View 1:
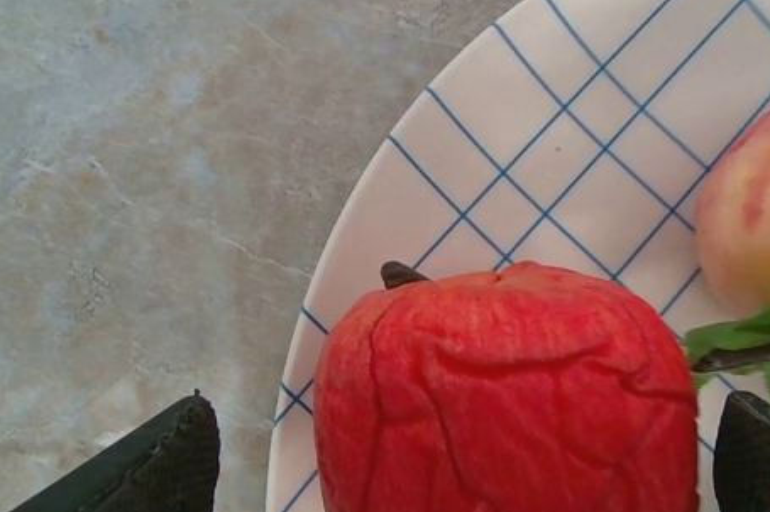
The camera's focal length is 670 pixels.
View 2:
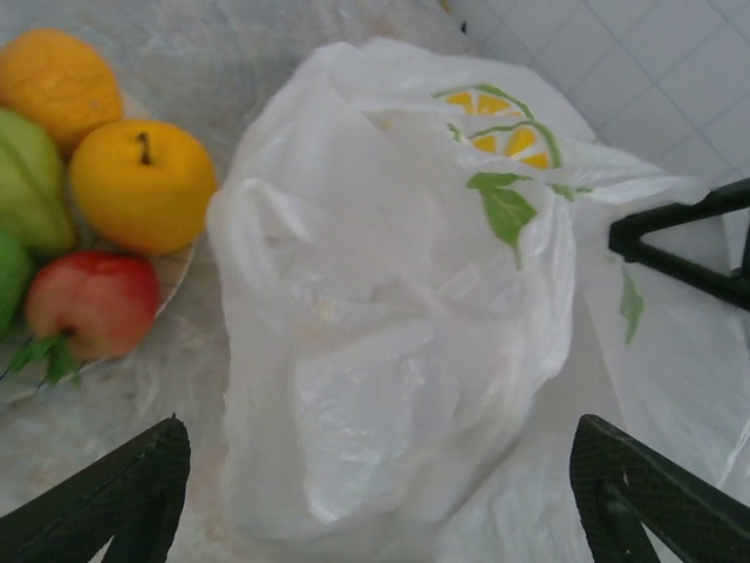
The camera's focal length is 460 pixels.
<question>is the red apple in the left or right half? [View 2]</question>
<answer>left</answer>
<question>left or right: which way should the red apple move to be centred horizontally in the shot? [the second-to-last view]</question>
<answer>left</answer>
